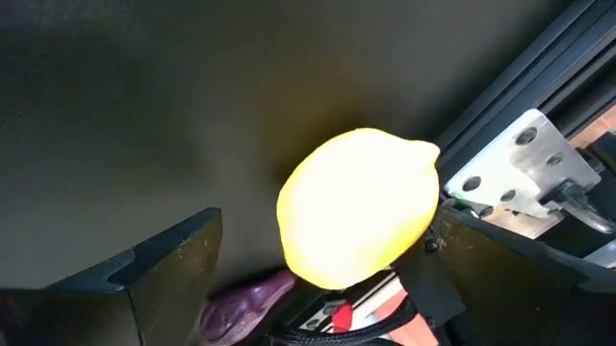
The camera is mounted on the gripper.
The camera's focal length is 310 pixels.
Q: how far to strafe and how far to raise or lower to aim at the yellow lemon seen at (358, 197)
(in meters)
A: 0.006 meters right and 0.013 meters up, then it's aligned.
